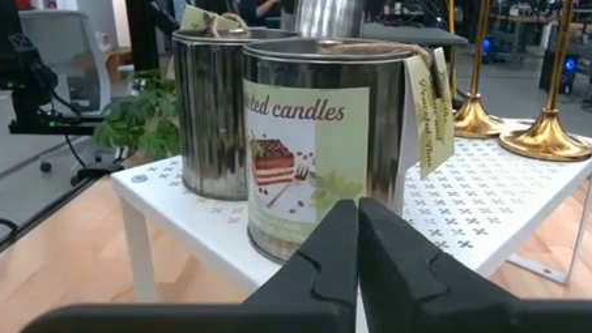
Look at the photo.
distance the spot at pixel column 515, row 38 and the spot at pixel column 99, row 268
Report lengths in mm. 6261 mm
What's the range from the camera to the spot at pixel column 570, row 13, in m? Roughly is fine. 0.28 m
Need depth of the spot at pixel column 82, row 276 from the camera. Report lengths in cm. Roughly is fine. 41 cm
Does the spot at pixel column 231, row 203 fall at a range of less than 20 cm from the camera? no
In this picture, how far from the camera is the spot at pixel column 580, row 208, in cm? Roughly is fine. 52 cm
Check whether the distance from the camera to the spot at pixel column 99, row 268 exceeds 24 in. no
